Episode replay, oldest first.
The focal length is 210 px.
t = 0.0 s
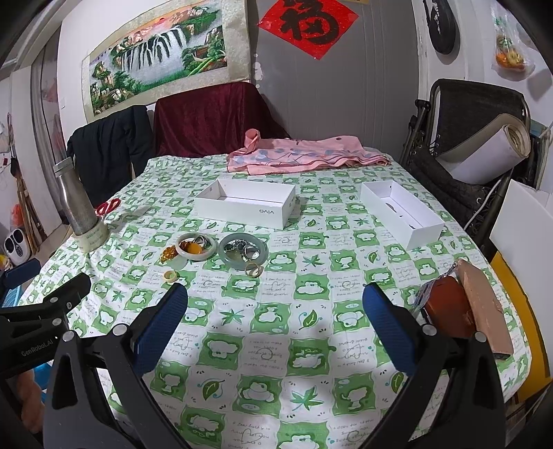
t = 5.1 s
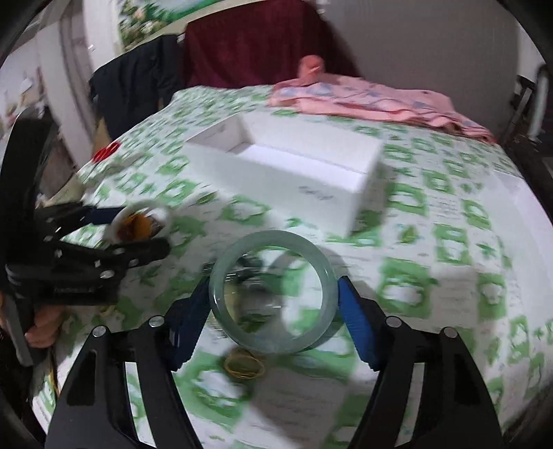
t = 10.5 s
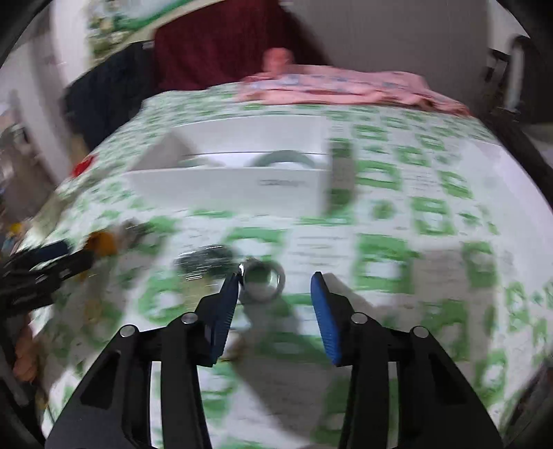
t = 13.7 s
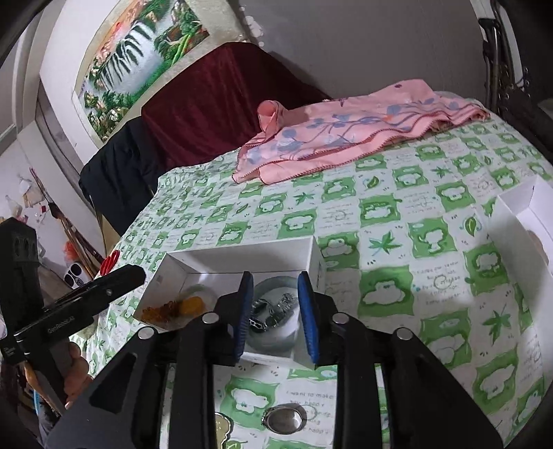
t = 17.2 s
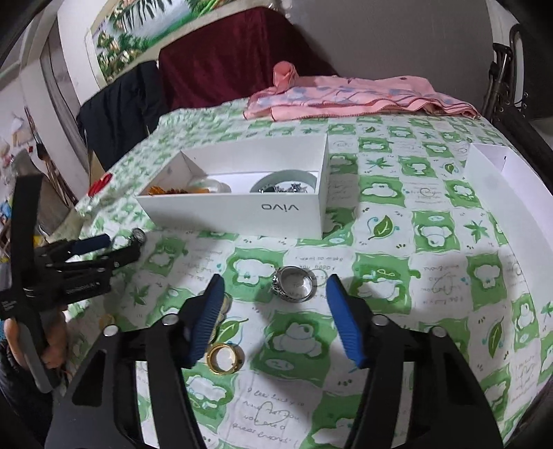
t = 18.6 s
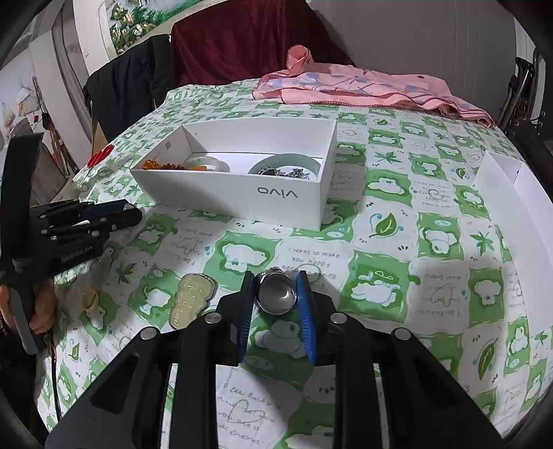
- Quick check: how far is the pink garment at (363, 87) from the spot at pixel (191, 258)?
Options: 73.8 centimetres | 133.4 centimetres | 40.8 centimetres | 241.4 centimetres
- 40.8 centimetres
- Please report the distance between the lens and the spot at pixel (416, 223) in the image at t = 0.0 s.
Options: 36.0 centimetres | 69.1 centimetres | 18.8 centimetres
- 36.0 centimetres
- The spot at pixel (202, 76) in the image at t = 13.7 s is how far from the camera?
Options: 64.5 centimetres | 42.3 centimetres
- 42.3 centimetres
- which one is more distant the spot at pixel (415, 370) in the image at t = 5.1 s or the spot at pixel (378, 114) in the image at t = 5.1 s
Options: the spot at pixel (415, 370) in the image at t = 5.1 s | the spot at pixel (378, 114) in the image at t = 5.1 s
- the spot at pixel (378, 114) in the image at t = 5.1 s
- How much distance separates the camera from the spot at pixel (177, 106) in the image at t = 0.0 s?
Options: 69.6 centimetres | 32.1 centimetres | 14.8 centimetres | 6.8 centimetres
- 69.6 centimetres
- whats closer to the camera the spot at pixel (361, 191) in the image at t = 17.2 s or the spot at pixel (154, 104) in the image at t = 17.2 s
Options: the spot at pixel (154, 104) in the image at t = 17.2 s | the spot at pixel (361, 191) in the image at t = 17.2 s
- the spot at pixel (361, 191) in the image at t = 17.2 s
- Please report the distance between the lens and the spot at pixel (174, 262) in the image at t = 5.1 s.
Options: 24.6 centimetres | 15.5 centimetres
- 15.5 centimetres
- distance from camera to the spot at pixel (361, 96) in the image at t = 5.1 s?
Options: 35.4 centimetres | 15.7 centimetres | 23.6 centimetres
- 35.4 centimetres
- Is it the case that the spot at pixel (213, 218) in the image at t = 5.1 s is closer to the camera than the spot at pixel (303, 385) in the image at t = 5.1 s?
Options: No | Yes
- No
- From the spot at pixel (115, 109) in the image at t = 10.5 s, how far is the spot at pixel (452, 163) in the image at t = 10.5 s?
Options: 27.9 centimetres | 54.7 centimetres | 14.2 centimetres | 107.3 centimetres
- 107.3 centimetres
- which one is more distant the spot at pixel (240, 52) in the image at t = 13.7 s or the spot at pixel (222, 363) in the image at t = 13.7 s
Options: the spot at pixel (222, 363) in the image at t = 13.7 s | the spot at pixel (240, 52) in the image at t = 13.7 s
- the spot at pixel (240, 52) in the image at t = 13.7 s
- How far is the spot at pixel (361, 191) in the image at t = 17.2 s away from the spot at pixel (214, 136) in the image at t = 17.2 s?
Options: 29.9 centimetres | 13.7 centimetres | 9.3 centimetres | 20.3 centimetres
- 29.9 centimetres
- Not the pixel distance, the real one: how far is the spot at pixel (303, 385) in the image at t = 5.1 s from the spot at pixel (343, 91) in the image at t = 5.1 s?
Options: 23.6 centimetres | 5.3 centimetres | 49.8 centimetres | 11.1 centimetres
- 49.8 centimetres
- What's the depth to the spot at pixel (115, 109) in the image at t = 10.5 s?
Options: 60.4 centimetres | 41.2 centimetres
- 60.4 centimetres
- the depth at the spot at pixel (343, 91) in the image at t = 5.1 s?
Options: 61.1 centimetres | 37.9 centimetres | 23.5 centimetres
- 37.9 centimetres
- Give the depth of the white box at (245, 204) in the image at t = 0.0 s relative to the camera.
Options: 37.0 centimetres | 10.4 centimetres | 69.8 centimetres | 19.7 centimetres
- 37.0 centimetres
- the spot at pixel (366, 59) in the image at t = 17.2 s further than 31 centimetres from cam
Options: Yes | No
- Yes
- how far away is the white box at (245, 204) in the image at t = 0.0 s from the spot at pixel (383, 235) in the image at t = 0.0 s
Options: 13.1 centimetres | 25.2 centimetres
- 25.2 centimetres
